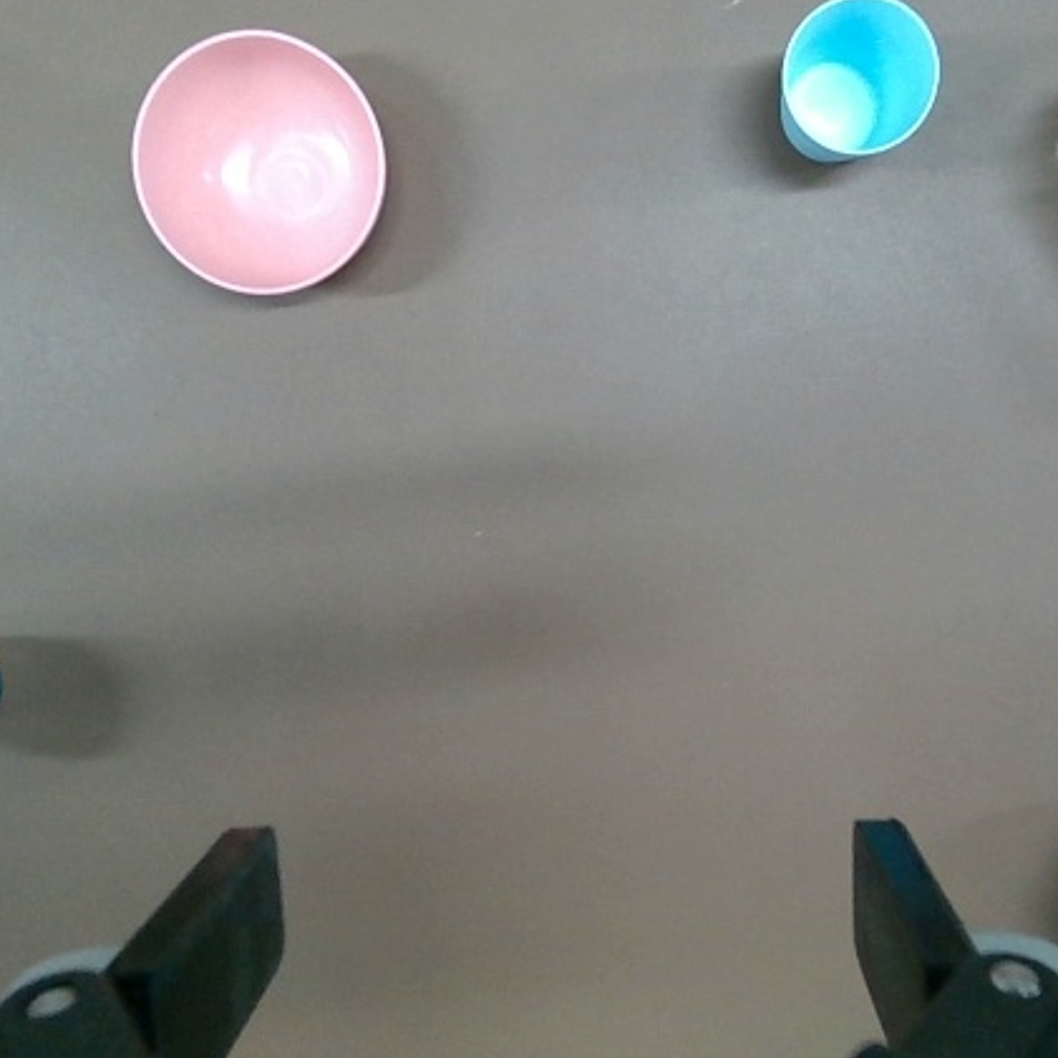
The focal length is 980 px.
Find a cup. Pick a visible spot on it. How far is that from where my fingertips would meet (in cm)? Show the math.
Where the fingertips would meet: at (571, 835), depth ≈ 16.4 cm
Cup: at (862, 59), depth ≈ 53.3 cm
Ahead = object depth - fingertip depth = 53.3 - 16.4 = 36.9 cm
Right of the fingertips ≈ 13.6 cm
Down from the fingertips ≈ -29.1 cm
Distance = sqrt(ahead^2 + right^2 + down^2) = sqrt(36.9^2 + 13.6^2 + (-29.1)^2) = 48.9 cm
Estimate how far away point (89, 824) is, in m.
0.62
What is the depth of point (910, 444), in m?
0.58
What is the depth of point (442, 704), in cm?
60.8
